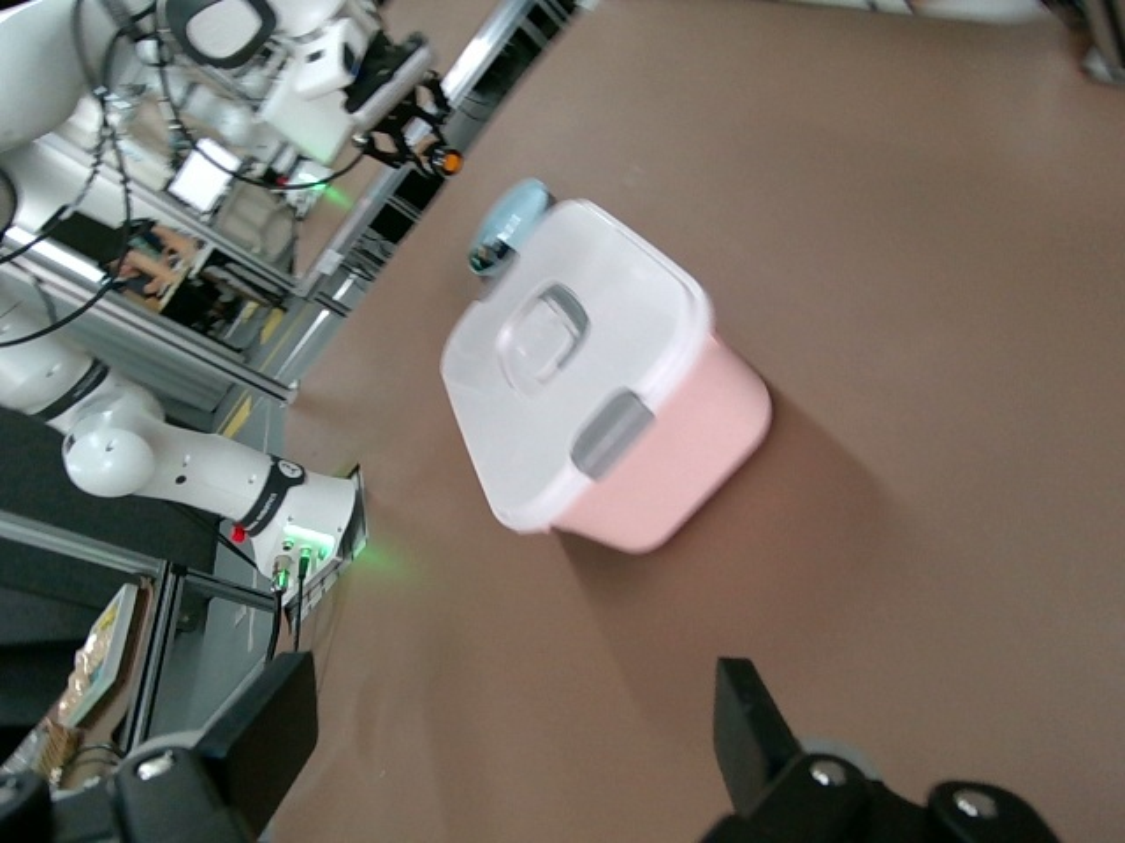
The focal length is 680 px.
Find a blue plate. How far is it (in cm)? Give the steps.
Position in the image: (512, 218)
Edges: (475, 272), (540, 180)
Size in pixels = sqrt((540 - 475)**2 + (272 - 180)**2) = 113 px
True size ~ 18.4 cm
Depth = focal length * true size / size in pixels = 680 * 18.4 / 113 = 110.7 cm
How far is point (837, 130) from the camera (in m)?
0.683
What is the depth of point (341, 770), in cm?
80.2
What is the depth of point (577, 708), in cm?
58.7
